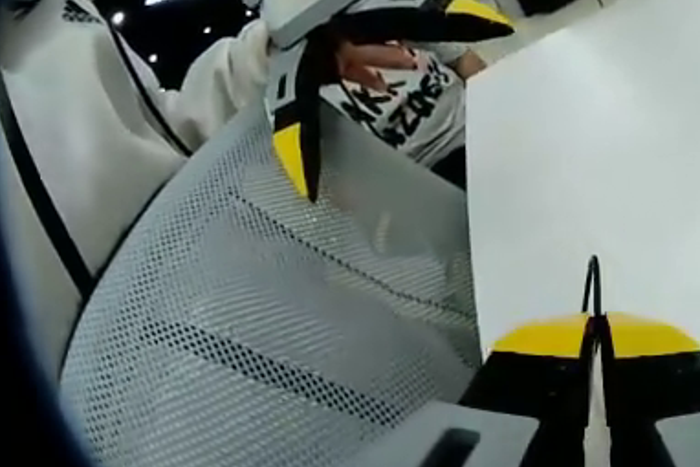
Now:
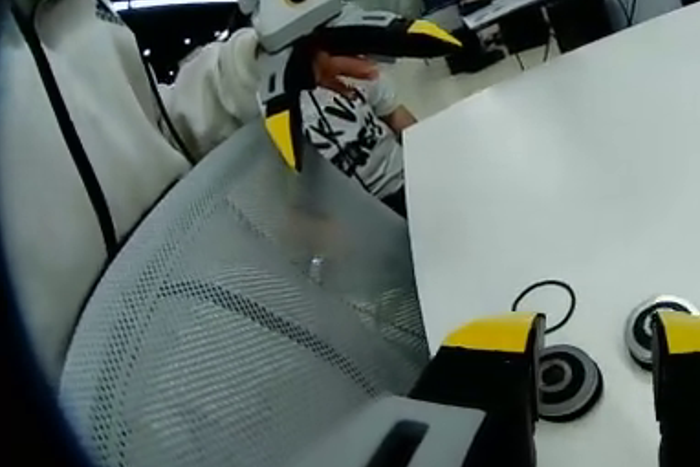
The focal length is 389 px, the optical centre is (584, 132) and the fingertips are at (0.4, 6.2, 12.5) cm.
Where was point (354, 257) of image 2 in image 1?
[400, 240]
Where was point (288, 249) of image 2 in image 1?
[313, 243]
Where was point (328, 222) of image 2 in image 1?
[362, 209]
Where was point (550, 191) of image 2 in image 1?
[623, 145]
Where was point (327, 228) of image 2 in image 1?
[361, 215]
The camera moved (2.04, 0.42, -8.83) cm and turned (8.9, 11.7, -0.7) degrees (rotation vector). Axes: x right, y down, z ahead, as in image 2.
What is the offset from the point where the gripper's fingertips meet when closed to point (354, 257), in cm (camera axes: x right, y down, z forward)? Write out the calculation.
Same point in image 1: (400, 240)
Lens distortion: too large to triangulate
Estimated depth: about 26.9 cm
Right of the camera: about -19.0 cm
Down from the camera: about 10.4 cm
From the fingertips = (right, down, depth) - fingertips = (-19.0, 10.4, 26.9) - (0.4, 6.2, 12.5) = (-19.4, 4.2, 14.4) cm
Is that point where the fingertips would close? no
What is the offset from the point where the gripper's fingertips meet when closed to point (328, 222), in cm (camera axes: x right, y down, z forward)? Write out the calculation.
Same point in image 1: (362, 209)
Lens distortion: too large to triangulate
Estimated depth: about 26.9 cm
Right of the camera: about -21.5 cm
Down from the camera: about 7.6 cm
From the fingertips = (right, down, depth) - fingertips = (-21.5, 7.6, 26.9) - (0.4, 6.2, 12.5) = (-21.9, 1.4, 14.4) cm
Is that point where the fingertips would close? no
